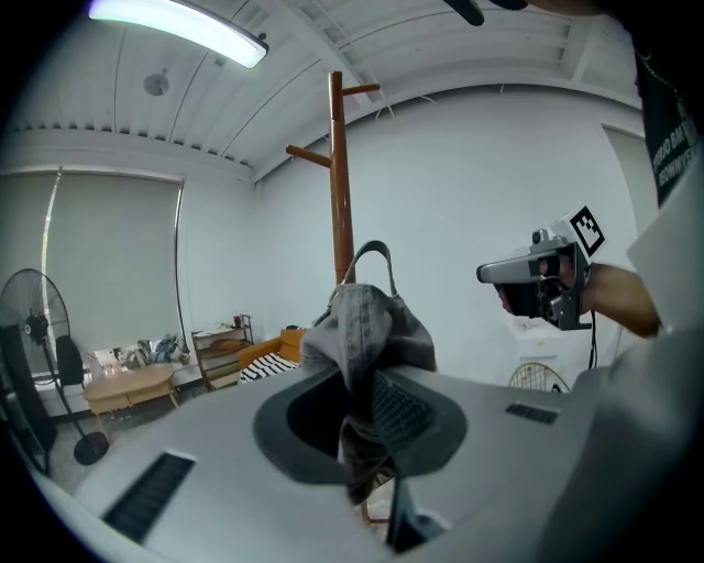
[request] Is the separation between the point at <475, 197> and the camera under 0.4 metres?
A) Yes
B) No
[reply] B)
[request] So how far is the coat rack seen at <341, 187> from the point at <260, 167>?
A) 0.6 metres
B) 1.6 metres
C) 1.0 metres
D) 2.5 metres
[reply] D)
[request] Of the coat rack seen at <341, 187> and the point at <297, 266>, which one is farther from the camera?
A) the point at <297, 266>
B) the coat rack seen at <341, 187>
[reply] A)
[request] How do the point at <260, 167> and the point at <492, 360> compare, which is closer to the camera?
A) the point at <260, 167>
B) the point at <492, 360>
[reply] B)
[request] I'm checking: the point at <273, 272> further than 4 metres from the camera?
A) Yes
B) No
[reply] B)
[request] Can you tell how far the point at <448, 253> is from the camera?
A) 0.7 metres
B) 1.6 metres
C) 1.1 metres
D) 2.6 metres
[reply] C)
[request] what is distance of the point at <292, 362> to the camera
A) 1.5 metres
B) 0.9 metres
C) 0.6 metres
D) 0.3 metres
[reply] A)
